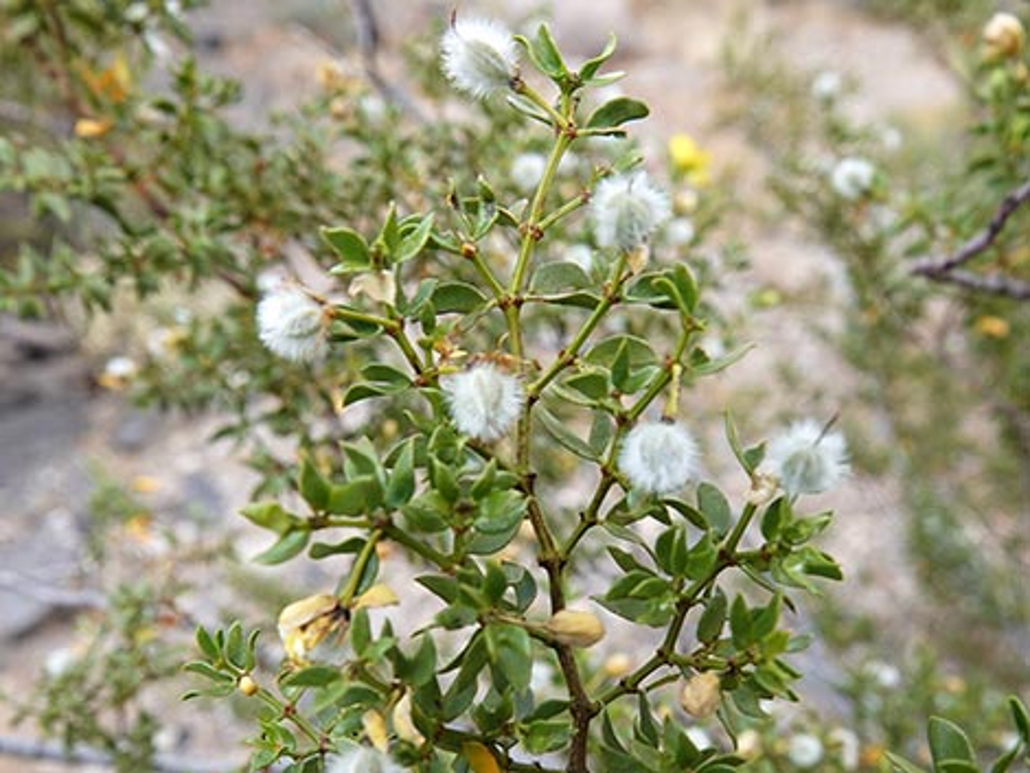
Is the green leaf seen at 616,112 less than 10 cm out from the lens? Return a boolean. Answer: False
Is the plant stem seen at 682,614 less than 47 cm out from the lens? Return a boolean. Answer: True
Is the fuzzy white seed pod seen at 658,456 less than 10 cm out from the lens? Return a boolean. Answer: False
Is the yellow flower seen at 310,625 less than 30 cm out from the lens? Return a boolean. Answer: True
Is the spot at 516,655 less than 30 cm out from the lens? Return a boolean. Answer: True
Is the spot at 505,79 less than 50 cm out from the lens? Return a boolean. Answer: True
